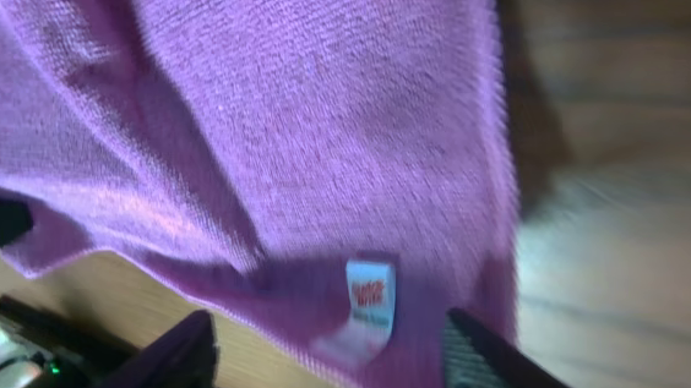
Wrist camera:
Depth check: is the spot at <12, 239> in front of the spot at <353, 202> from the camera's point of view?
no

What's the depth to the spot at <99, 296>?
The spot at <99, 296> sits about 30.0 centimetres away.

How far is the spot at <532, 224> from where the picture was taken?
11.1 centimetres or so.

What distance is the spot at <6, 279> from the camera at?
Looks like 41.4 centimetres.

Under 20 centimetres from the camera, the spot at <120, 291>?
no

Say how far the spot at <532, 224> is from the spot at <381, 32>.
That's roughly 6.5 centimetres.

